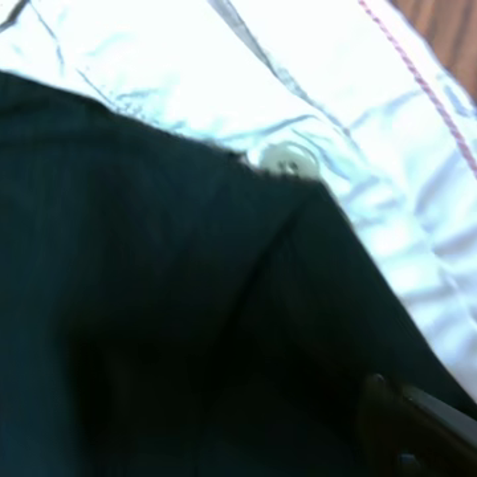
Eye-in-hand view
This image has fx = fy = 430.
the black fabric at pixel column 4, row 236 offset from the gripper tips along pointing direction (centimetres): 5
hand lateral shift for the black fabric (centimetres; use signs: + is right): -5
